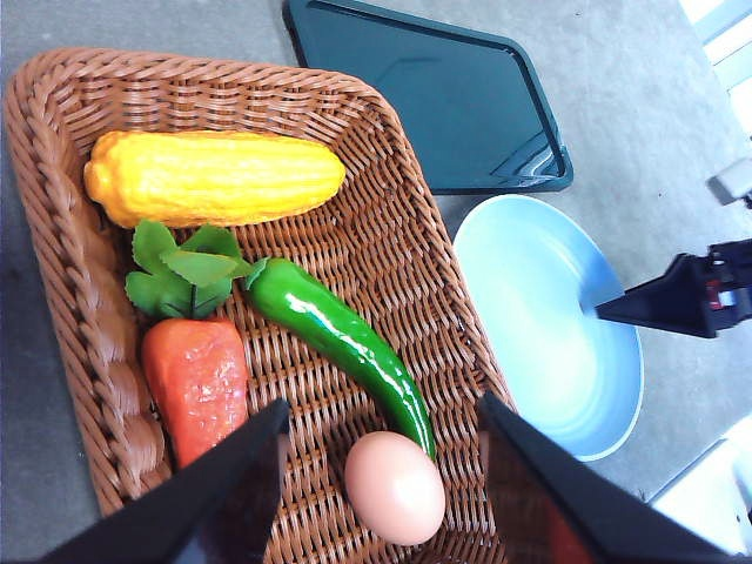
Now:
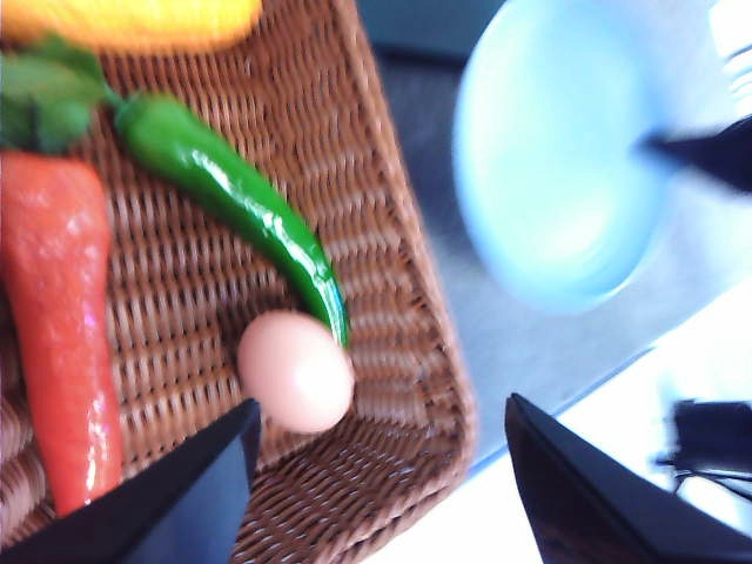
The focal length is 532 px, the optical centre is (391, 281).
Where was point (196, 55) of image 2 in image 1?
[295, 218]
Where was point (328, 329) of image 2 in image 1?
[418, 443]
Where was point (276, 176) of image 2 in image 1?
[362, 309]
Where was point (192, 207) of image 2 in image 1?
[298, 343]
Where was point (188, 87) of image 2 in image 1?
[291, 244]
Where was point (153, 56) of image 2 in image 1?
[263, 223]
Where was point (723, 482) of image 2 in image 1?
out of view
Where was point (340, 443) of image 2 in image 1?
[434, 555]
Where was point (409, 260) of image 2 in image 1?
[484, 375]
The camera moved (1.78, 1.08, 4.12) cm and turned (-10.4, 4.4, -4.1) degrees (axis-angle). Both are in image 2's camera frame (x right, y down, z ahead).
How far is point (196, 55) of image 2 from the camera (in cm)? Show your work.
In image 1: (295, 218)
Lens distortion: small
With the camera's turn undone = (295, 218) rotated by (10.4, -4.4, 4.1) degrees = (256, 106)
Parallax in x = 256 − 196 = 60 px
Pixels from centre = 256 − 391 = -135 px
Depth = (focal length × move right − pixels from centre × move ahead) ÷ parallax = (532 × 1.78 − (-135) × 4.12) ÷ 60 = (946.96 − (-556.2)) ÷ 60 = 1503.16 ÷ 60 = 25.1 cm
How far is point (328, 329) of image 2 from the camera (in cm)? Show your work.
In image 1: (418, 443)
Lens distortion: small
With the camera's turn undone = (418, 443) rotated by (10.4, -4.4, 4.1) degrees = (369, 342)
Parallax in x = 369 − 328 = 41 px
Pixels from centre = 369 − 391 = -22 px
Depth = (focal length × move right − pixels from centre × move ahead) ÷ parallax = (532 × 1.78 − (-22) × 4.12) ÷ 41 = (946.96 − (-90.64)) ÷ 41 = 1037.6 ÷ 41 = 25.3 cm
